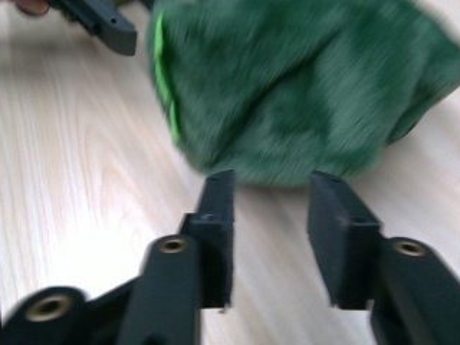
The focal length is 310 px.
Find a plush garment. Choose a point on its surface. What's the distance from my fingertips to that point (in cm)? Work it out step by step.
Where the fingertips would meet: at (265, 190), depth ≈ 11.2 cm
Plush garment: at (299, 82), depth ≈ 13.8 cm
Forward = object depth - fingertip depth = 13.8 - 11.2 = 2.6 cm
Right of the fingertips ≈ 1.7 cm
Down from the fingertips ≈ -4.6 cm
Distance = √(forward² + right² + down²) = √(2.6² + 1.7² + (-4.6)²) = 5.6 cm
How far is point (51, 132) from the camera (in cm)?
21.8
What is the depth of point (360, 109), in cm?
13.0
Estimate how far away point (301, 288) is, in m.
0.14
